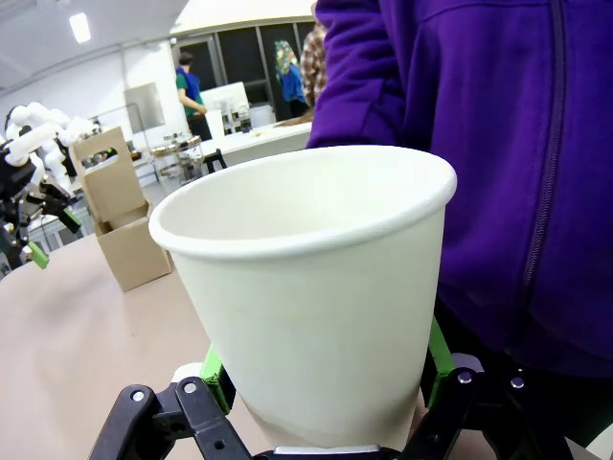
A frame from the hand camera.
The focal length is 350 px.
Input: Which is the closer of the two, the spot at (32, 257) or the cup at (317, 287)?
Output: the cup at (317, 287)
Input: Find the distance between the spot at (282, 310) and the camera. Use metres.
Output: 0.071 m
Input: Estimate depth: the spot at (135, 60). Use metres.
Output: 4.886 m
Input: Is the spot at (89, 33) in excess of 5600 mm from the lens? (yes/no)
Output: no
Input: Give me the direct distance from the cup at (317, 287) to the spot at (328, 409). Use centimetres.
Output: 4.5 cm
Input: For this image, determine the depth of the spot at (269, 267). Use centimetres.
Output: 6.6 cm
